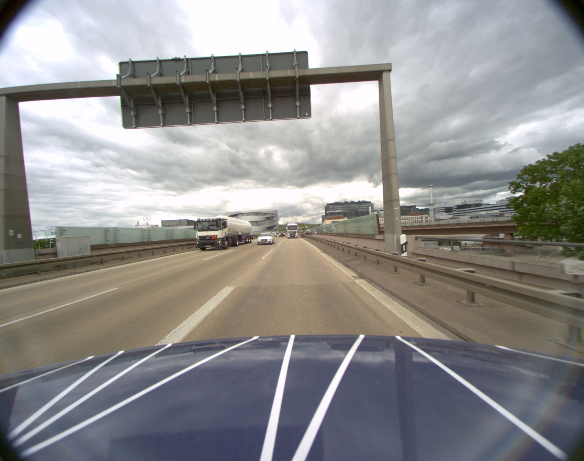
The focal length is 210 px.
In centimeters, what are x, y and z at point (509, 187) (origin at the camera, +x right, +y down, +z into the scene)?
(2883, -602, 2734)

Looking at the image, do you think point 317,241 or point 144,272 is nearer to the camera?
point 144,272

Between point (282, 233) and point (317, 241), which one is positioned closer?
point (317, 241)

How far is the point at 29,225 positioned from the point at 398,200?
49.2ft

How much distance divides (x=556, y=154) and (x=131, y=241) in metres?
42.0

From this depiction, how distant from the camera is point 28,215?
28.2 ft

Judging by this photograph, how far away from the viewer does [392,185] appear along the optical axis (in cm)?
771

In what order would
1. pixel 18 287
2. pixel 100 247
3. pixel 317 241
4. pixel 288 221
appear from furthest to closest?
1. pixel 288 221
2. pixel 317 241
3. pixel 100 247
4. pixel 18 287

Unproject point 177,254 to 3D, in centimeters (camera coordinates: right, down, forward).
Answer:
(-938, 171, 1658)

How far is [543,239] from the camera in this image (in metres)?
22.5

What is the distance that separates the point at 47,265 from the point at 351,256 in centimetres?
1319

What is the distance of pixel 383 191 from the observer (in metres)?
8.38

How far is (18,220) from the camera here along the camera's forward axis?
27.1 feet

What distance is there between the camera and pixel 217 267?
976 centimetres

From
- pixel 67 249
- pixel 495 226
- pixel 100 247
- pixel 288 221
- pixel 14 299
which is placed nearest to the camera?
pixel 14 299

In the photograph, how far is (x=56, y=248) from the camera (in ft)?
31.2

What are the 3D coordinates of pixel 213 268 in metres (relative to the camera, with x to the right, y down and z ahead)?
(-3.78, 1.69, 9.72)

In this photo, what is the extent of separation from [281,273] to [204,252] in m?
12.0

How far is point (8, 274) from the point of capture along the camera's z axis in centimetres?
708

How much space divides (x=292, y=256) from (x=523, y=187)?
103ft

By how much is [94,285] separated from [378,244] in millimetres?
11346

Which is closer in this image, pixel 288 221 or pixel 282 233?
pixel 288 221

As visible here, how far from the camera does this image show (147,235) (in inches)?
619
